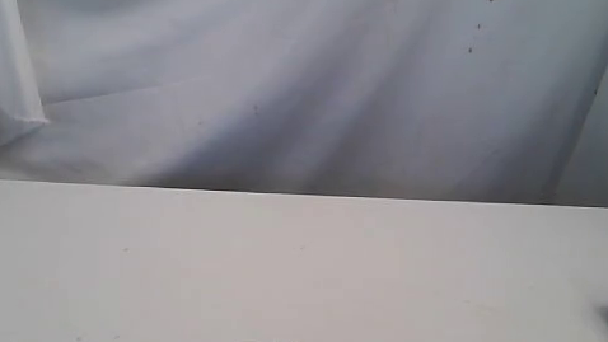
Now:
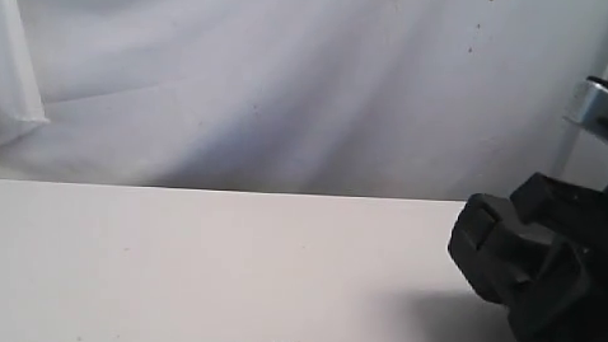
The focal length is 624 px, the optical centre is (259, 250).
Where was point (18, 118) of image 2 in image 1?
[18, 119]
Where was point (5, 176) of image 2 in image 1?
[5, 176]
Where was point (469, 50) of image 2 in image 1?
[470, 50]
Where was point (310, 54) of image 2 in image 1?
[311, 54]
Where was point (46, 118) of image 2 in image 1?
[46, 119]
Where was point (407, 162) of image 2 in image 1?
[407, 162]
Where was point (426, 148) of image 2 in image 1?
[427, 148]
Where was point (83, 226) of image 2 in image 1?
[82, 227]
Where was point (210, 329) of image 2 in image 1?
[210, 329]
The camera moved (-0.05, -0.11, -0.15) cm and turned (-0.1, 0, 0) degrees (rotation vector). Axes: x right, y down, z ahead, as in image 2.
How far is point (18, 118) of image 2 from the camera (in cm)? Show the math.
Same point in image 1: (18, 119)
Lens distortion: small
Without the rotation = (18, 119) rotated by (0.1, 0, 0) degrees = (18, 118)
Disparity in x = 18 - 18 = 0 px, too small to triangulate
Depth ≈ 83.3 cm
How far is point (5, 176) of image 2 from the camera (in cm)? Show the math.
Same point in image 1: (5, 176)
Lens distortion: small
Without the rotation = (5, 176) rotated by (0.1, 0, 0) degrees = (5, 175)
Disparity in y = 175 - 176 = -1 px, too small to triangulate
Depth ≈ 88.8 cm
